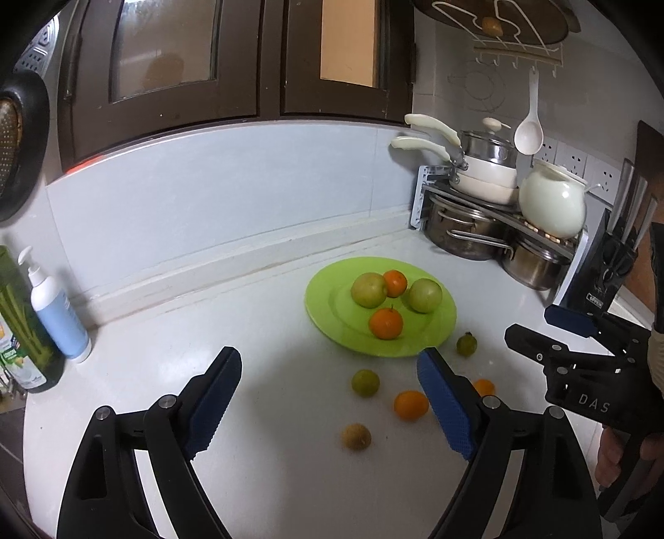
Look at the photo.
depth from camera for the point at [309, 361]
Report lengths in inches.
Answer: The depth is 11 in.
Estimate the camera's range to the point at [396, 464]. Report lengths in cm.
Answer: Close to 19 cm.
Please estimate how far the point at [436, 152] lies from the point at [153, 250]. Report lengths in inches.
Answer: Close to 22 in.
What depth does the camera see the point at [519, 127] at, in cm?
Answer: Somewhere near 36 cm.
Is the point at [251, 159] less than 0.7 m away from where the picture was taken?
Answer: yes
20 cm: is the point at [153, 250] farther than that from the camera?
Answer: yes
